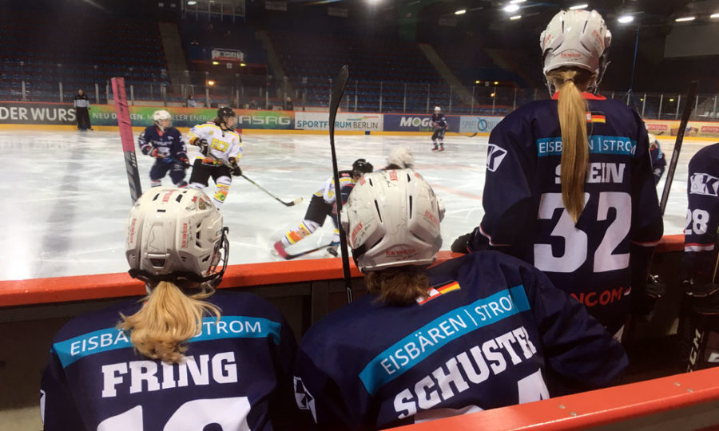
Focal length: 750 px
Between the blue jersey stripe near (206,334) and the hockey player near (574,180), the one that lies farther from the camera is the hockey player.
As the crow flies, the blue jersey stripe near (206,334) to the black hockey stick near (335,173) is 0.82 meters.
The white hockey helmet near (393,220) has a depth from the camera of 1.80 meters.
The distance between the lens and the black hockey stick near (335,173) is 2.43 meters.
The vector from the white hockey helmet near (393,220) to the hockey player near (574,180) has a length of 0.66 meters.
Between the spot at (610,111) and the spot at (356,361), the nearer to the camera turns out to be the spot at (356,361).
